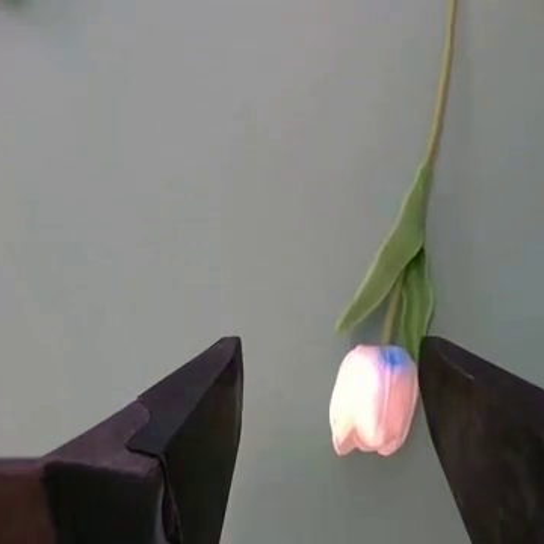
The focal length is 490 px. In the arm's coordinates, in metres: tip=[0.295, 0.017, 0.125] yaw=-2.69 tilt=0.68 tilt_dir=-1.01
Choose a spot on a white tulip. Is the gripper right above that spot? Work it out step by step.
White tulip: at (374, 399)
Going straight down, the gripper lands at: (331, 399)
Offset right in the picture ≈ 0.017 m
Offset up in the picture ≈ 0.000 m
Picture right, in the arm's axes = (cos(yaw), sin(yaw)) = (cos(-2.69), sin(-2.69)) = (-0.900, -0.436)
Picture up, in the arm's axes = (-sin(yaw), cos(yaw)) = (0.436, -0.900)
Move = offset right × picture right + offset up × picture up = 0.017 × (-0.900, -0.436) + 0.000 × (0.436, -0.900) = (-0.015, -0.007) m
Goal = tip + move = (0.295, 0.017) + (-0.015, -0.007) = (0.280, 0.010) m
Distance to move = √((-0.015)² + (-0.007)²) = 0.017 m
Lined up (within 0.02 m)? 0.017 < 0.02, so yes
